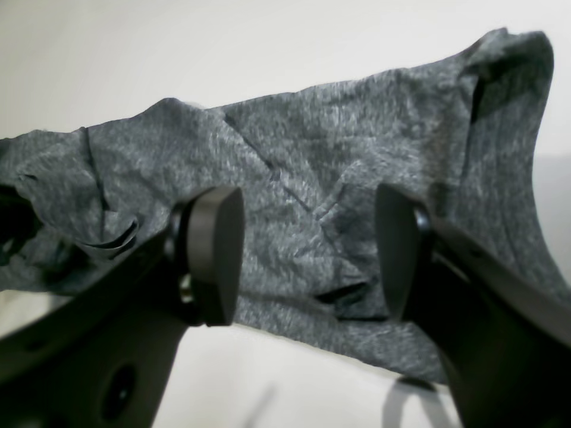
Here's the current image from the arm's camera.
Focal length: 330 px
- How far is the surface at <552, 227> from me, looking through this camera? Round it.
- 17 centimeters
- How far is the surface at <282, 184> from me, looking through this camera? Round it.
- 23 centimeters
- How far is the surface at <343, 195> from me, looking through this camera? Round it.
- 21 centimeters
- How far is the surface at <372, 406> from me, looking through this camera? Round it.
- 19 centimeters
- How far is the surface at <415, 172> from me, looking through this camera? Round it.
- 19 centimeters
